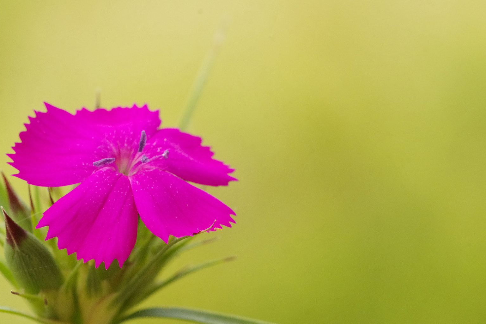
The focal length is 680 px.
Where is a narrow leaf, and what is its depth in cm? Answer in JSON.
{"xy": [51, 323], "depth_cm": 7.5}
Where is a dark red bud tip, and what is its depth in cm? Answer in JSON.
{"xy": [13, 198], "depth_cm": 7.4}
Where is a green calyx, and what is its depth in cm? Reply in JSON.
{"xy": [30, 260], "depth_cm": 6.9}
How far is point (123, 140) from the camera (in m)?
0.071
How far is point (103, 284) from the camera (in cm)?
7.4
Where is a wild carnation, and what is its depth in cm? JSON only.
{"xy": [119, 179], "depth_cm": 6.8}
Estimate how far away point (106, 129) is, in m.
0.071
